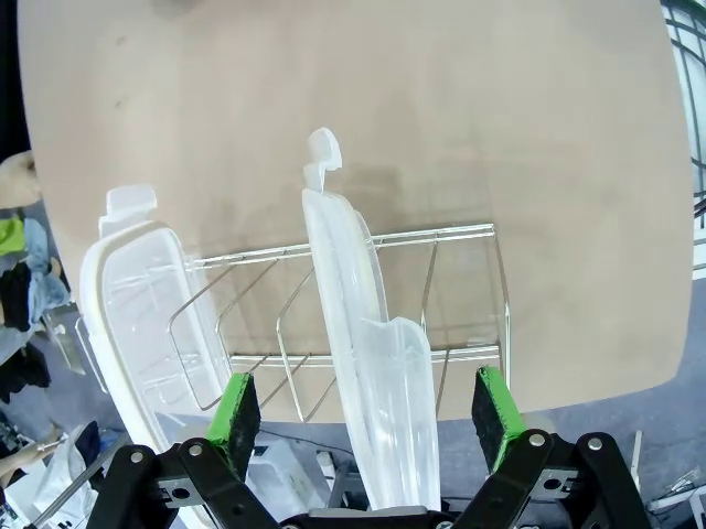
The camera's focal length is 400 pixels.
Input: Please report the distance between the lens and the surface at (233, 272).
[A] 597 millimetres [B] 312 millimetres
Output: [B]
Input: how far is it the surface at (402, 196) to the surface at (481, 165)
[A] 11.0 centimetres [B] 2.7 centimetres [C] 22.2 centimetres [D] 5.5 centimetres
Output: [D]
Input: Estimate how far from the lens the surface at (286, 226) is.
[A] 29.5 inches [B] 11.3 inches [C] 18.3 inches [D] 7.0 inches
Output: [B]
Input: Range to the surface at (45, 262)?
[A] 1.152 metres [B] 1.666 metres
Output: [B]
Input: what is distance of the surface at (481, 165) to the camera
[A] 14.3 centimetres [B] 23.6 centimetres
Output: [B]
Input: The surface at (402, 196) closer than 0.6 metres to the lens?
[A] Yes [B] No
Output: [A]
